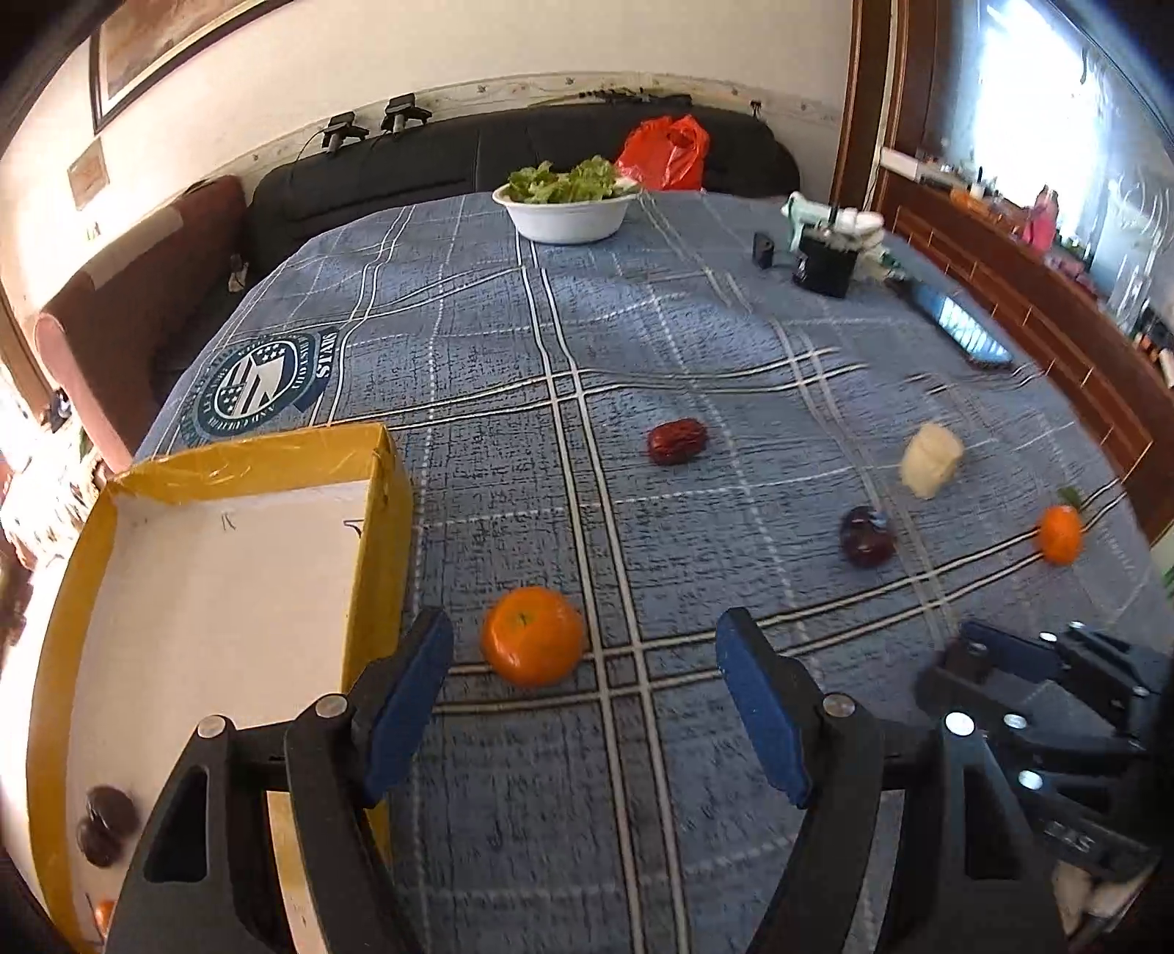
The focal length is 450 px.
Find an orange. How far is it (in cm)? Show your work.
Location: (533, 635)
Opposite edges: (497, 600), (570, 674)
Apparent size = sqrt((570 - 497)^2 + (674 - 600)^2) = 104 px
Physical size: about 3.5 cm
Distance = focal length * physical size / apparent size = 450 * 3.5 / 104 = 15.1 cm
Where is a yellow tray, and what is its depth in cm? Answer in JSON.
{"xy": [382, 514], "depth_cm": 16.2}
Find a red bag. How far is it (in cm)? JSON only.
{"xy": [661, 155], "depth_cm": 79.8}
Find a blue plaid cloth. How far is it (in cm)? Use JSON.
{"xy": [661, 353], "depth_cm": 27.7}
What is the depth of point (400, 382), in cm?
26.4
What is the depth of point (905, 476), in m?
0.212
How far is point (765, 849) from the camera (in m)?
0.111
